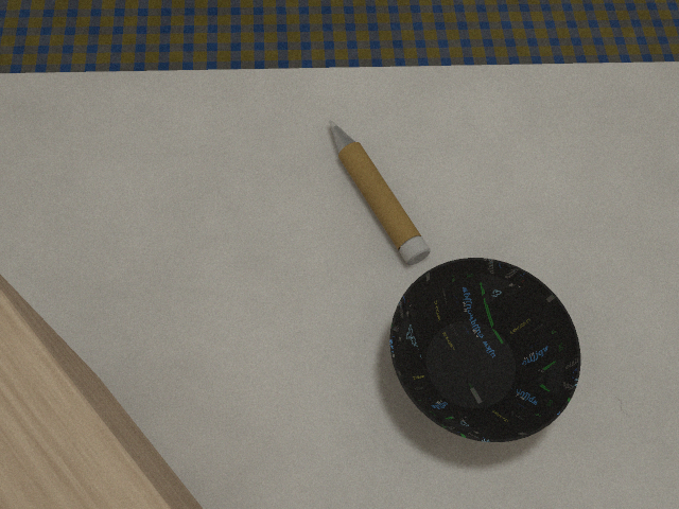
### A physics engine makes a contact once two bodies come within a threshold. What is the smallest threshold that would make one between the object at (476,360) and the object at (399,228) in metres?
0.028

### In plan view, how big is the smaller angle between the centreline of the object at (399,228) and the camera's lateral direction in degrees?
61

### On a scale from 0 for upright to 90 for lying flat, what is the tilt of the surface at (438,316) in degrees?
39

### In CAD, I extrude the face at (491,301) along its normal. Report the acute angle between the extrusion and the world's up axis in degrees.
53

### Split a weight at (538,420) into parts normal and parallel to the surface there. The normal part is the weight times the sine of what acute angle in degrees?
28

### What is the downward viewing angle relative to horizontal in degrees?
65

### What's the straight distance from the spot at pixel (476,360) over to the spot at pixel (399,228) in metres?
0.086

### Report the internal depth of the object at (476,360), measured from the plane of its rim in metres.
0.033

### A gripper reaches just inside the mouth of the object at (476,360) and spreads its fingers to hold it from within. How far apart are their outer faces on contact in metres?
0.094

